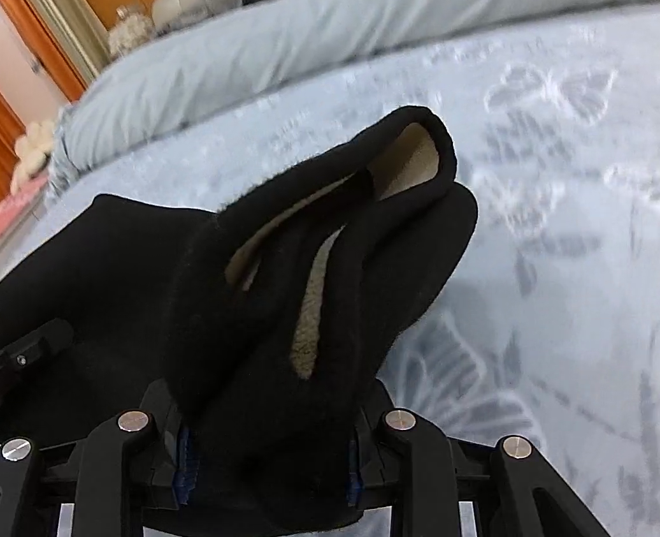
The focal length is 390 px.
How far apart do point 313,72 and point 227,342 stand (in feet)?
2.116

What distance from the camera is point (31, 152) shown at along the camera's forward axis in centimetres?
175.4

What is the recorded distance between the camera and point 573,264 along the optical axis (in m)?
0.190

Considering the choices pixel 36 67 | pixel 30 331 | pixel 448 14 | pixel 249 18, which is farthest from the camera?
pixel 36 67

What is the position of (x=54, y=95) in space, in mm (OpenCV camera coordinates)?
(-1425, -918, 1565)

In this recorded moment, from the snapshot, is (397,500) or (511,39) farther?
(511,39)

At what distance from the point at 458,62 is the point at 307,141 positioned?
0.223m

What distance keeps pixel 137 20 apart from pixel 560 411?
225.5 cm

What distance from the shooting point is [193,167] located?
0.544 meters

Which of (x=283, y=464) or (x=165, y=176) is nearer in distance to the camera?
(x=283, y=464)

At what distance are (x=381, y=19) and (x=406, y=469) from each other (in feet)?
2.061

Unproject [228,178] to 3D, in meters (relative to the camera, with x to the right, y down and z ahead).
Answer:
(-0.120, -0.107, 0.454)

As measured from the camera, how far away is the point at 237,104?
2.289 ft

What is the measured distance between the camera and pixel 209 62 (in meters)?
0.688

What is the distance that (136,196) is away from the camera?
0.579m

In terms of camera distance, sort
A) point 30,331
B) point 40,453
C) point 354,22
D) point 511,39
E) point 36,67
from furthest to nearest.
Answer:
1. point 36,67
2. point 354,22
3. point 511,39
4. point 30,331
5. point 40,453

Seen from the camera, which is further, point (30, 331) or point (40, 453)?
point (30, 331)

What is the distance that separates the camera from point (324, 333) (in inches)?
3.26

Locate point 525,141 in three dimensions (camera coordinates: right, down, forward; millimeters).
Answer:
(160, -97, 277)

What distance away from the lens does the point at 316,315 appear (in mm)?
85

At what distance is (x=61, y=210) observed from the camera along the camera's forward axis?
2.596 feet

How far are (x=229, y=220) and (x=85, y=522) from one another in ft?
0.222

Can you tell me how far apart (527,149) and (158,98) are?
2.532 feet
